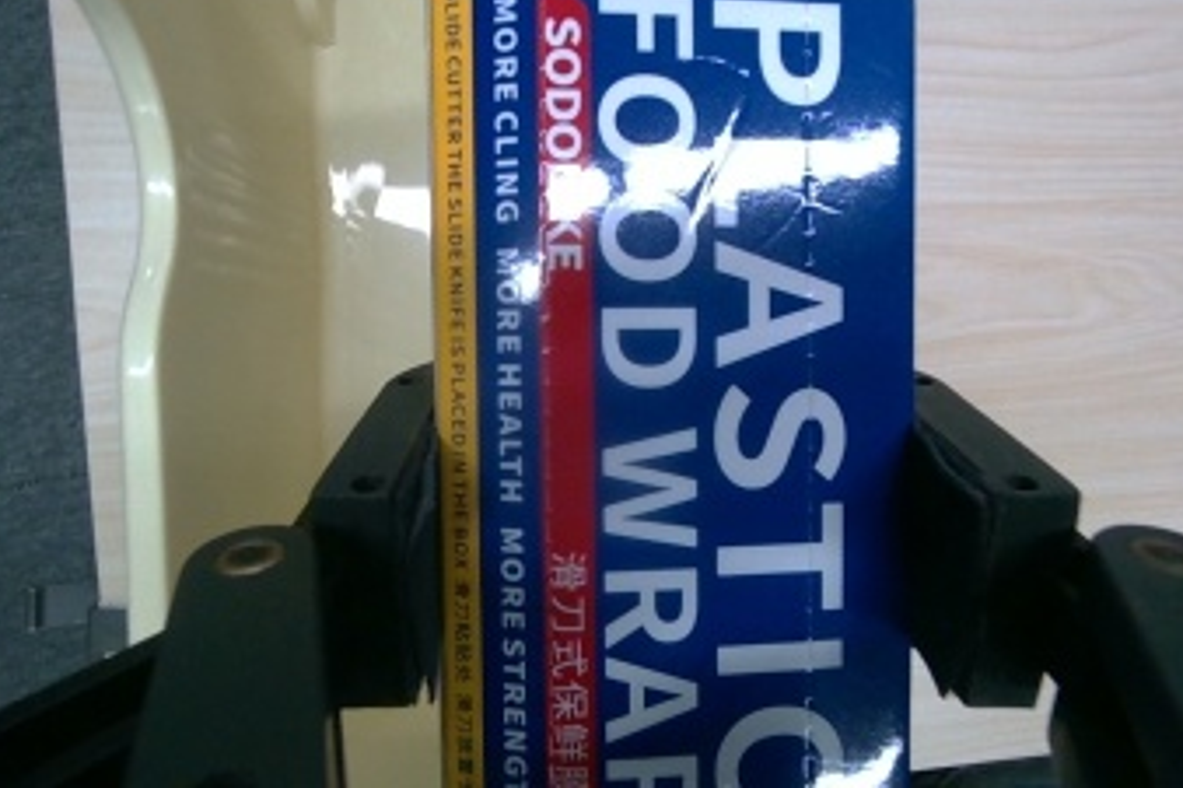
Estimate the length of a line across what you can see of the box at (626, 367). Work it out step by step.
Real size ≈ 5.3 cm
Edge pixels: (439, 367), (908, 367)
Apparent size = 908 - 439 = 469 px
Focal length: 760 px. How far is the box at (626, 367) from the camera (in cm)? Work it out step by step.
Distance = focal length · real size / apparent size = 760 · 5.3 / 469 = 8.6 cm
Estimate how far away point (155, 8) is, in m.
0.201
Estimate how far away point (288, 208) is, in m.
0.305
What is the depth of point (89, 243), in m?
0.332
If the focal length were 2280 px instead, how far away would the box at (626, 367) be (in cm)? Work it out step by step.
Distance = focal length · real size / apparent size = 2280 · 5.3 / 469 = 25.8 cm
